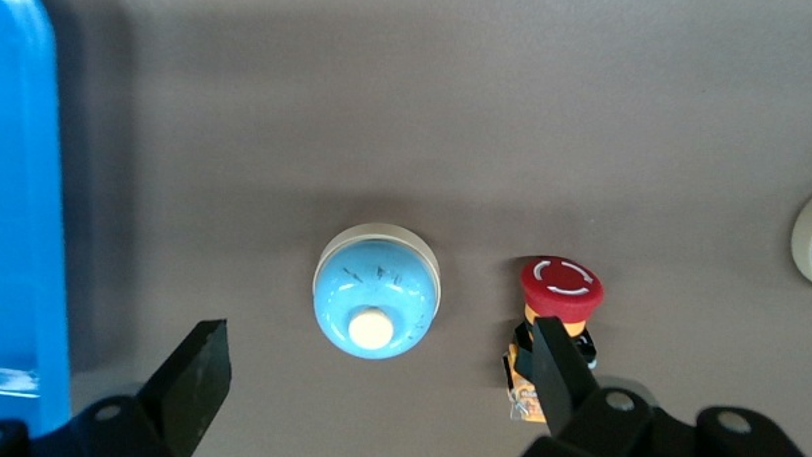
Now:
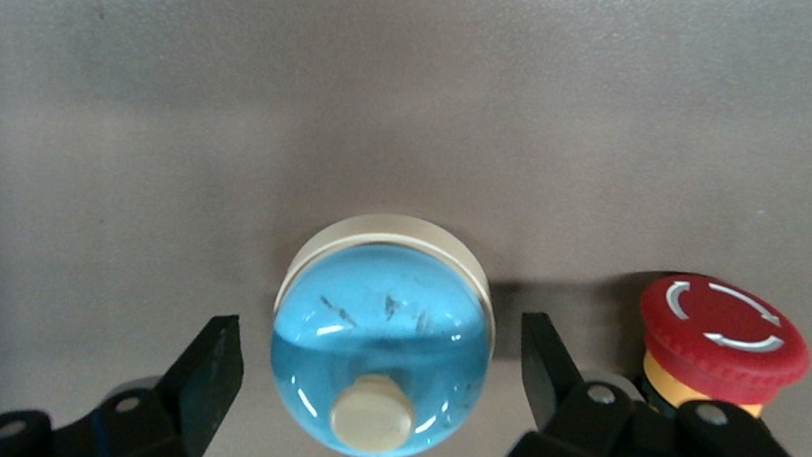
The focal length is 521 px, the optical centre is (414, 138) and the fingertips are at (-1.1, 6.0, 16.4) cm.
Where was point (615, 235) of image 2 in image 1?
[510, 234]
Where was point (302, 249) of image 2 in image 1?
[331, 241]
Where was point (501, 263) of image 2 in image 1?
[445, 251]
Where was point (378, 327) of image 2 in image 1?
[374, 283]
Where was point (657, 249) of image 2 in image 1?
[534, 243]
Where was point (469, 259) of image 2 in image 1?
[427, 250]
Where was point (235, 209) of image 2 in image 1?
[291, 217]
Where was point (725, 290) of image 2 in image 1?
[569, 265]
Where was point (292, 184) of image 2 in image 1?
[323, 195]
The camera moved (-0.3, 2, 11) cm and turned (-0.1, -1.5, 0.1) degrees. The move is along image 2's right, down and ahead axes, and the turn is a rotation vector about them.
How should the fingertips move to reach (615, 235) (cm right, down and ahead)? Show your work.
In image 1: (510, 234)
Lens distortion: small
With the camera's turn undone = (510, 234) rotated by (0.1, 1.5, -0.1) degrees = (524, 233)
Shift in x = 524 - 615 = -91 px
Pixels from centre = 524 - 414 = 110 px
Depth = (focal length × move right - pixels from centre × move ahead) / shift = (521 × (-0.3) - 110 × 11) / (-91) = (-156.3 - 1210) / (-91) = -1366.3 / (-91) = 15.0 cm
Right of the camera = (x - centre x) × depth / focal length = (615 - 414) × 15.0 / 521 = 5.8 cm
Down from the camera = (y - centre y) × depth / focal length = (235 - 138) × 15.0 / 521 = 2.8 cm
From the fingertips = (right, down, depth) - fingertips = (5.8, 2.8, 15.0) - (-1.1, 6.0, 16.4) = (6.9, -3.2, -1.4) cm
Is that point where the fingertips would close? no
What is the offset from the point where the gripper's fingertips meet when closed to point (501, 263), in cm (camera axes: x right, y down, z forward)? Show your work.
In image 1: (445, 251)
Lens distortion: small
With the camera's turn undone = (445, 251) rotated by (0.1, 1.5, -0.1) degrees = (459, 250)
Shift in x = 459 - 501 = -42 px
Pixels from centre = 459 - 414 = 45 px
Depth = (focal length × move right - pixels from centre × move ahead) / shift = (521 × (-0.3) - 45 × 11) / (-42) = (-156.3 - 495) / (-42) = -651.3 / (-42) = 15.5 cm
Right of the camera = (x - centre x) × depth / focal length = (501 - 414) × 15.5 / 521 = 2.6 cm
Down from the camera = (y - centre y) × depth / focal length = (263 - 138) × 15.5 / 521 = 3.7 cm
From the fingertips = (right, down, depth) - fingertips = (2.6, 3.7, 15.5) - (-1.1, 6.0, 16.4) = (3.7, -2.3, -0.9) cm
Is that point where the fingertips would close? no
